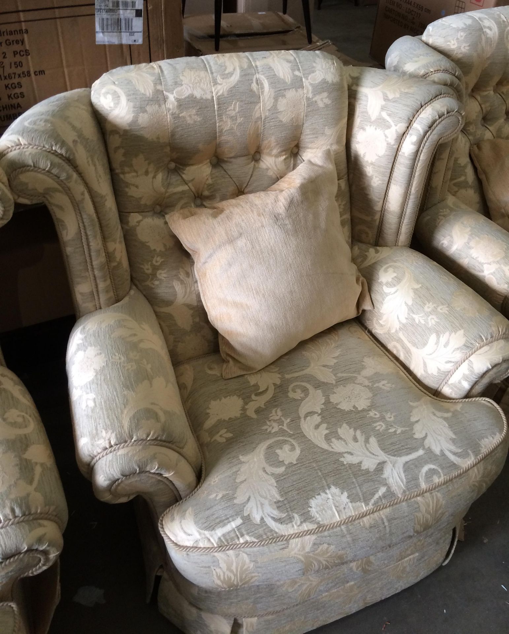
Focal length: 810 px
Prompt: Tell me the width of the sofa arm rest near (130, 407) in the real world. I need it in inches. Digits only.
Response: 7.9

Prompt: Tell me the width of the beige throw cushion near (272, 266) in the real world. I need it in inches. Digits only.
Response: 17.8

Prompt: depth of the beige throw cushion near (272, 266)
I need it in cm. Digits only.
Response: 166.6

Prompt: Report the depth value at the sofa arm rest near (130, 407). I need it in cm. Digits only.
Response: 144.6

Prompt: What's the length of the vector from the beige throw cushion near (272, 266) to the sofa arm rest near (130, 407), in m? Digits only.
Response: 0.433

